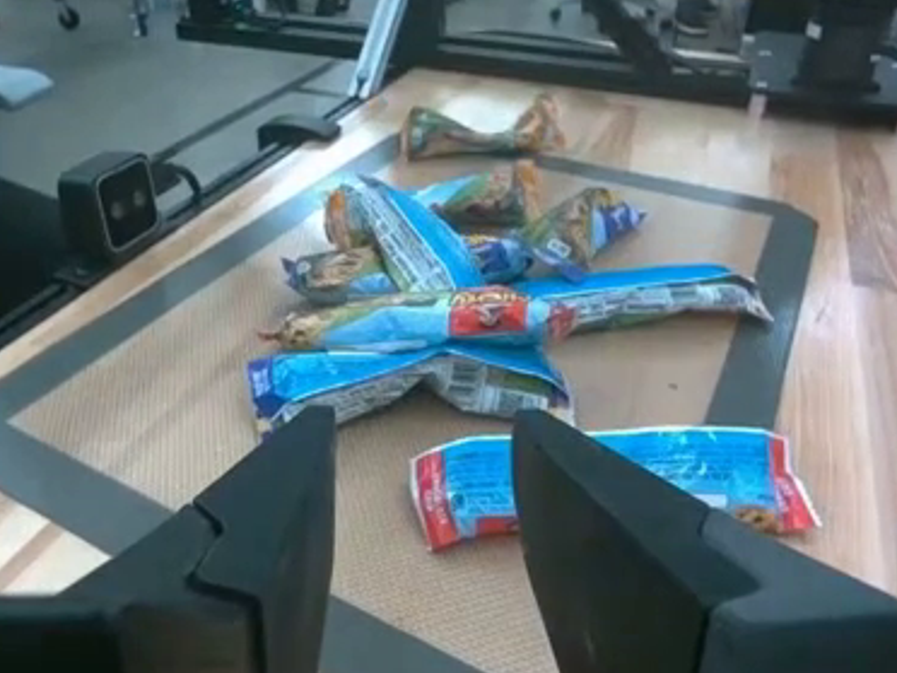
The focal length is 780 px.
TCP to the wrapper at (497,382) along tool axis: 18 cm
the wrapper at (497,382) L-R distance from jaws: right by 5 cm
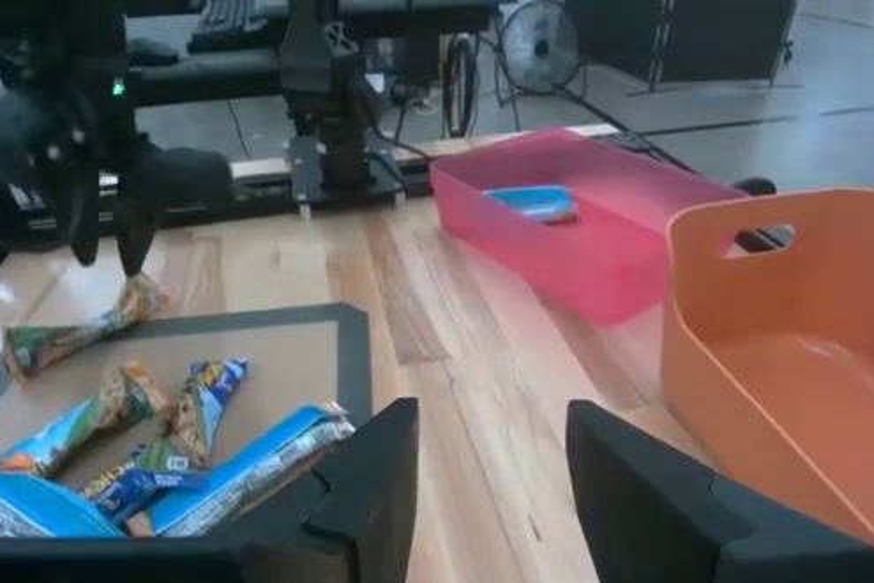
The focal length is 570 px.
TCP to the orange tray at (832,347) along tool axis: 29 cm
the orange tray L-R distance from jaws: right by 28 cm
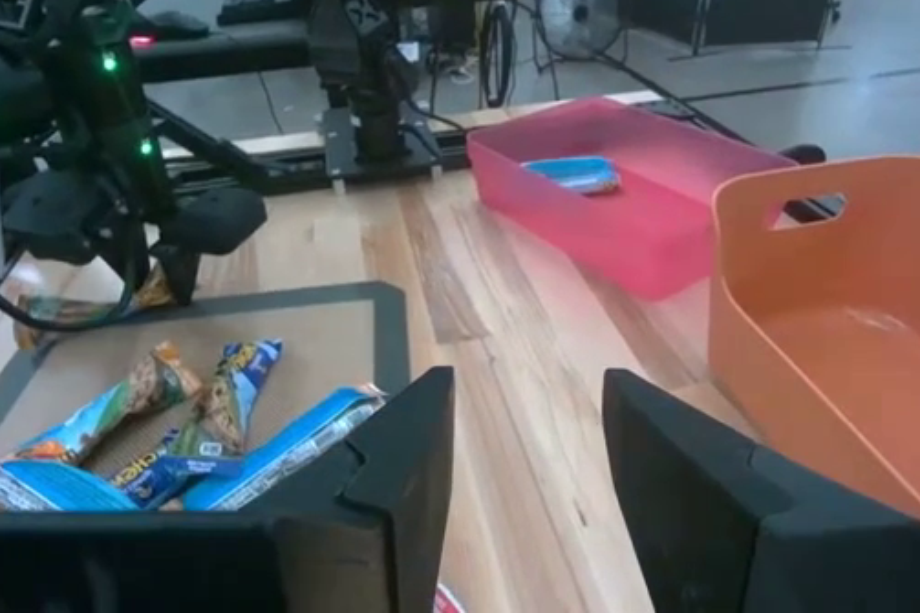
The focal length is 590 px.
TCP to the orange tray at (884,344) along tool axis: 27 cm
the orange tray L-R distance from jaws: right by 27 cm
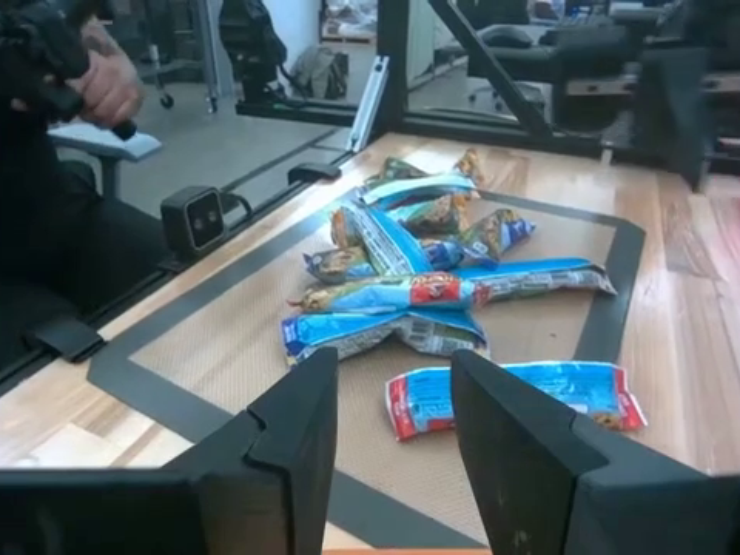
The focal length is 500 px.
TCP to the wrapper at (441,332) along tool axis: 18 cm
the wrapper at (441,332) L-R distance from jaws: right by 5 cm
